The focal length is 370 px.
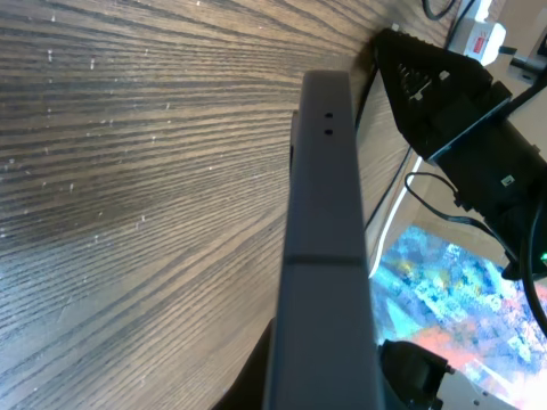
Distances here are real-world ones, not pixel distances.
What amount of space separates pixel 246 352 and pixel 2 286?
250 millimetres

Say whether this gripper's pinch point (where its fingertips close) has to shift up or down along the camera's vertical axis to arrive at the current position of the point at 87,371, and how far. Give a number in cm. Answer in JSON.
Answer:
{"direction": "down", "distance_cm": 4.6}

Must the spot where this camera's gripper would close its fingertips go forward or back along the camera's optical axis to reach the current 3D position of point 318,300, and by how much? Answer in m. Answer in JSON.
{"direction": "back", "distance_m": 0.030}

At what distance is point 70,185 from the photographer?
13.5 centimetres

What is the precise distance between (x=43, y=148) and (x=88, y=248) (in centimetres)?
4.7

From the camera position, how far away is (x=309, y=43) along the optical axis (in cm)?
21.6

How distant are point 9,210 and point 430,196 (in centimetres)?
90.3

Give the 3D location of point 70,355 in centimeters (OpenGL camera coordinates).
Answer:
(-9.0, -6.7, -16.9)

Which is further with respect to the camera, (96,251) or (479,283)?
(479,283)

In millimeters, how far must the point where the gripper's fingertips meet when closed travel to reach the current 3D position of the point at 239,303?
200

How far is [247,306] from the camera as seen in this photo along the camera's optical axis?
0.995ft

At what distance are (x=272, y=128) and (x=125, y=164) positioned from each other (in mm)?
98

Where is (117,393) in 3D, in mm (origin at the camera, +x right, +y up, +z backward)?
(-86, -105, -209)

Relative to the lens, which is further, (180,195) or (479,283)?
(479,283)

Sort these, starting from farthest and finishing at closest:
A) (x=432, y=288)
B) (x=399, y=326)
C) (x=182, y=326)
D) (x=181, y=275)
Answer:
1. (x=399, y=326)
2. (x=432, y=288)
3. (x=182, y=326)
4. (x=181, y=275)

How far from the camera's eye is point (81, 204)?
141mm

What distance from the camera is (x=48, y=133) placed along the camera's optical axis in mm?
121

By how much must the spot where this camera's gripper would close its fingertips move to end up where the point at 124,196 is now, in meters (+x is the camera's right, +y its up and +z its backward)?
(-0.066, 0.037, -0.061)

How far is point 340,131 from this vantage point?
9.8 centimetres

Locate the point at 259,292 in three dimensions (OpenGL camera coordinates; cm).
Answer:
(-1.1, -7.3, -31.0)

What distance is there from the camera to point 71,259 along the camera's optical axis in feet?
0.486

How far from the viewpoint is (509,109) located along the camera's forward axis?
0.233 metres

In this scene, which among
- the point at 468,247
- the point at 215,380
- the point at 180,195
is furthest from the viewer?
the point at 468,247

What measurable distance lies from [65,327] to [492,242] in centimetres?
92.2

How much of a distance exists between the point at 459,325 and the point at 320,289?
1.049 m

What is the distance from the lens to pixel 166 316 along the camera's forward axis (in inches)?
8.49

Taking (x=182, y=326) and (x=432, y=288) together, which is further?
(x=432, y=288)
